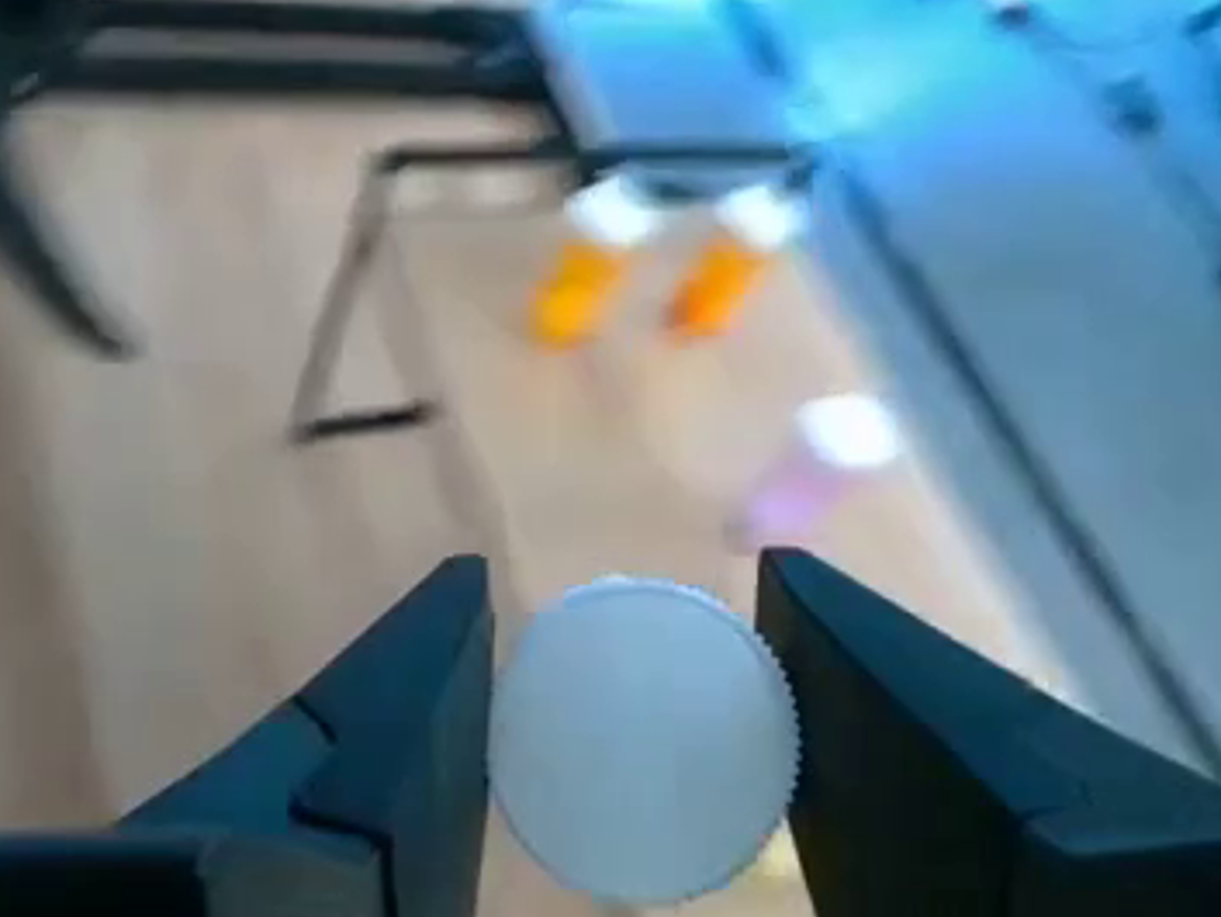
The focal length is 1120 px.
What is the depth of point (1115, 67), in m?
3.063
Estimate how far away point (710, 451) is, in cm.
41.8
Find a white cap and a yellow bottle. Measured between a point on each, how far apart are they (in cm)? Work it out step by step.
White cap: pixel (641, 756), depth ≈ 9.1 cm
Yellow bottle: pixel (613, 212), depth ≈ 38.1 cm
Difference across the image ≈ 9.6 cm
Depth difference = 38.1 - 9.1 = 29.0 cm
Straight-line distance = √(difference across the image² + depth difference²) = √(9.6² + 29.0²) = 30.5 cm
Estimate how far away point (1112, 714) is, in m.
1.734
